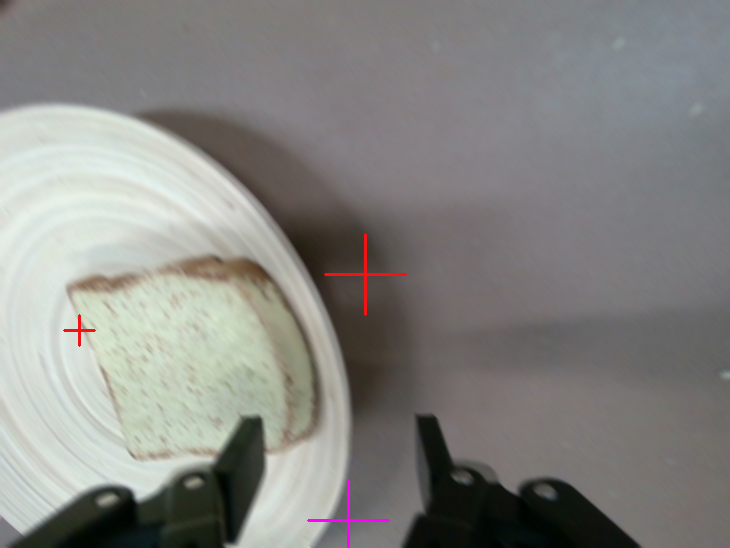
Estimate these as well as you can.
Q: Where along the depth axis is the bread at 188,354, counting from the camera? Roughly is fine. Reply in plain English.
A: 215 millimetres from the camera.
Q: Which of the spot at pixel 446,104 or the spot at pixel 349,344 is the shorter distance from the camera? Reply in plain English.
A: That's the spot at pixel 446,104.
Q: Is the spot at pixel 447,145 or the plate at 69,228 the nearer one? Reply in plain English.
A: The spot at pixel 447,145 is closer to the camera.
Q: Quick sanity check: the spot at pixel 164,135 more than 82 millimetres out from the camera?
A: Yes.
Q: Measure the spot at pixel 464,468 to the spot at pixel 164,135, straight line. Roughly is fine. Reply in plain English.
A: Straight line: 183 millimetres.
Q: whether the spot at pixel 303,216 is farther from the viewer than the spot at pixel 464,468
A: Yes.
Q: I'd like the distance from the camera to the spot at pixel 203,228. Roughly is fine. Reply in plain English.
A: It's roughly 222 millimetres from the lens.
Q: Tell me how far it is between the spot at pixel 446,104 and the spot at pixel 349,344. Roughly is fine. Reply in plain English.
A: I'd say 133 millimetres.
